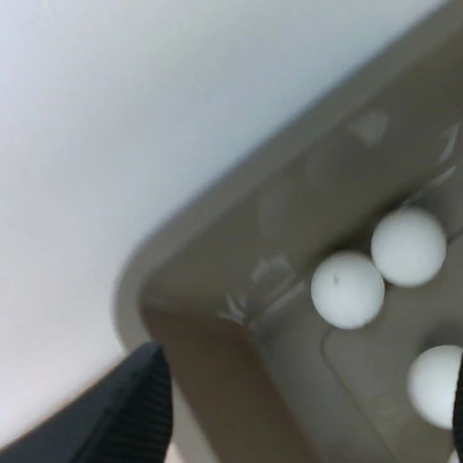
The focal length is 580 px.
Want the plain ball @ (346,280) farther from the image centre? Push it from which side, right or left? left
If the robot shifts sideways to the camera's left, does it go toward or away from the plain ball @ (346,280)? away from
